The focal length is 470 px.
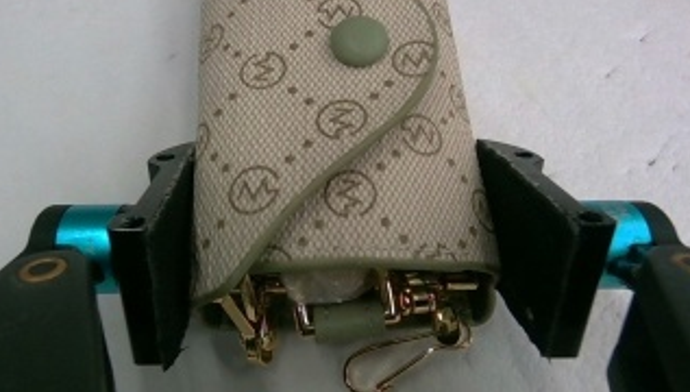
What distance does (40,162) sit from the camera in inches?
4.10

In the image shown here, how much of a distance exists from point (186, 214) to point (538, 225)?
0.058 metres

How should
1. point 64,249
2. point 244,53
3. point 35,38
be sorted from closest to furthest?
point 64,249
point 244,53
point 35,38

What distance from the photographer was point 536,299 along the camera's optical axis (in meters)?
0.078

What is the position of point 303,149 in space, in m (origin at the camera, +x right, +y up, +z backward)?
(-0.007, 0.008, -0.081)

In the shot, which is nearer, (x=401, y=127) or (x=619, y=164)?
(x=401, y=127)

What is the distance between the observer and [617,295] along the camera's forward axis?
10.0cm

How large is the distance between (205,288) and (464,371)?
55 mm

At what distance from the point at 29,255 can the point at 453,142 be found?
2.79 inches

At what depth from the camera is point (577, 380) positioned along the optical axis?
0.098m

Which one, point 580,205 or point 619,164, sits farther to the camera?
point 619,164

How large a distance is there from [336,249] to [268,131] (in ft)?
0.078

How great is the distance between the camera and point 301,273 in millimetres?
79

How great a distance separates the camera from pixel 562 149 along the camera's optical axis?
122 mm

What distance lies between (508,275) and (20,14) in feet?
0.456

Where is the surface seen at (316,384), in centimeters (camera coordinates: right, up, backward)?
(-0.6, -3.7, -9.2)

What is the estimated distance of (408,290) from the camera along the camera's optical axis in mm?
81

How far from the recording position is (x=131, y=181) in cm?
10.4

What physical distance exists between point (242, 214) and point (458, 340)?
0.048 m

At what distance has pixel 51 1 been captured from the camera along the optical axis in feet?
0.412

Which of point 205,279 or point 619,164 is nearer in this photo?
point 205,279

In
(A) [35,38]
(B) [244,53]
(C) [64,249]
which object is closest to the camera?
(C) [64,249]

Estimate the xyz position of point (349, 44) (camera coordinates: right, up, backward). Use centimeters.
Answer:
(0.1, 2.7, -8.6)
